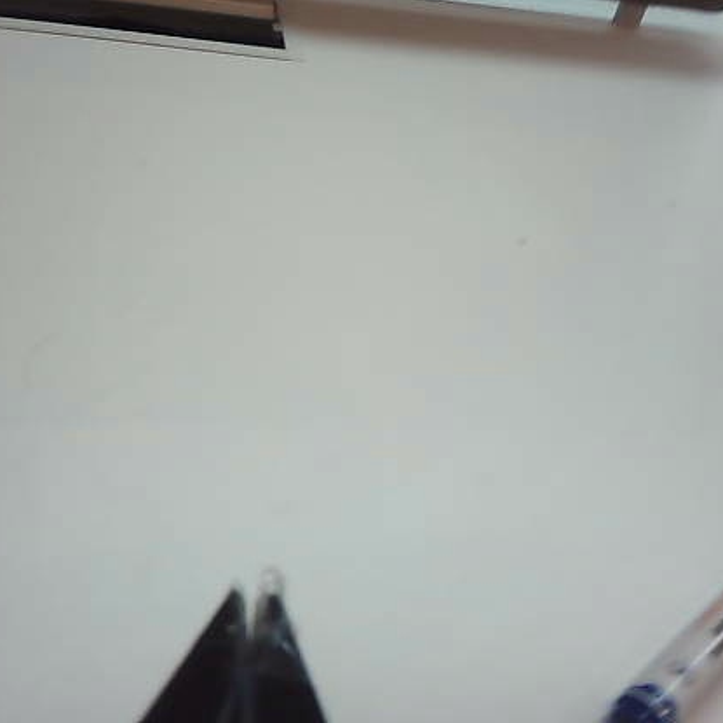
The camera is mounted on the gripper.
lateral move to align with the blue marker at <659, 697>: 9.4 cm to the right
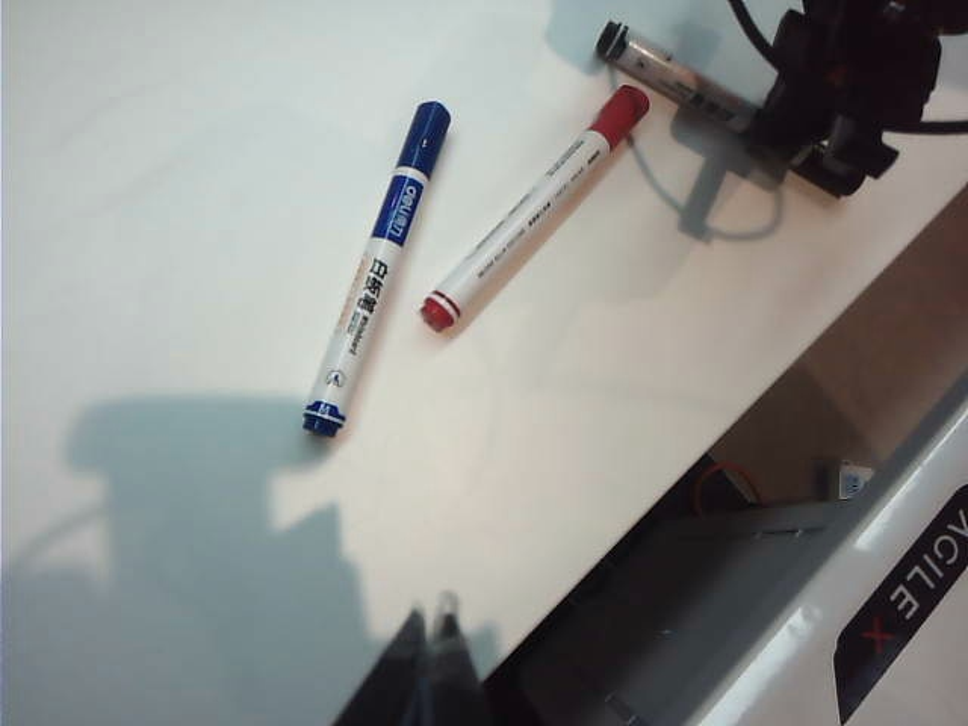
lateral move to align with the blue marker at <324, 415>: 5.6 cm to the left
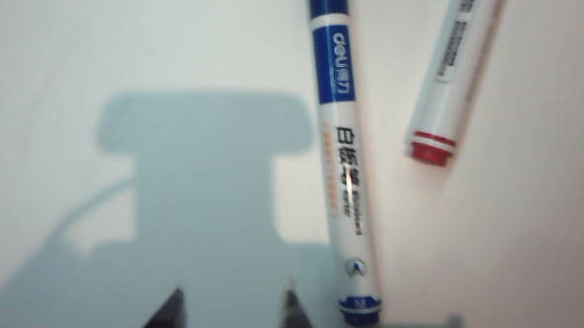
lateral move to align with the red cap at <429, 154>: 6.4 cm to the right
